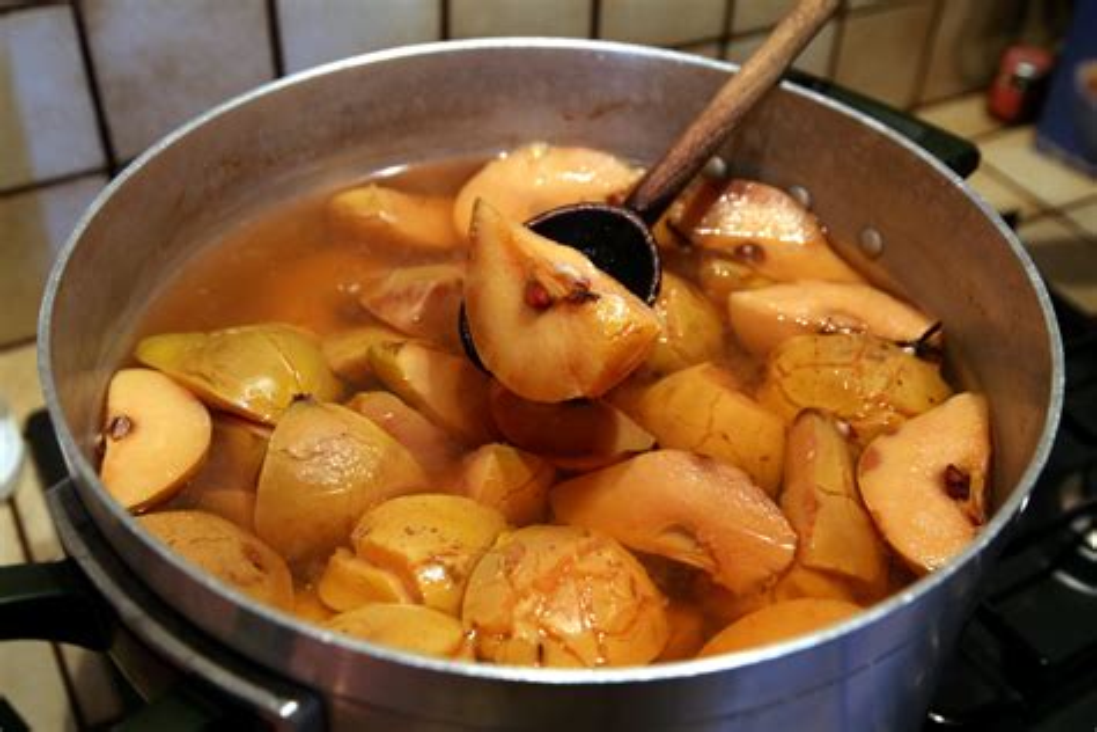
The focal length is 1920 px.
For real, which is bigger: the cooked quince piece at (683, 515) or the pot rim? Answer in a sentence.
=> Of the two objects, the cooked quince piece at (683, 515) and the pot rim, the larger is the pot rim.
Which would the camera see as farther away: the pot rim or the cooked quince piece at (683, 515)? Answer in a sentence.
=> Looking at the pot rim and the cooked quince piece at (683, 515), the one further back is the cooked quince piece.
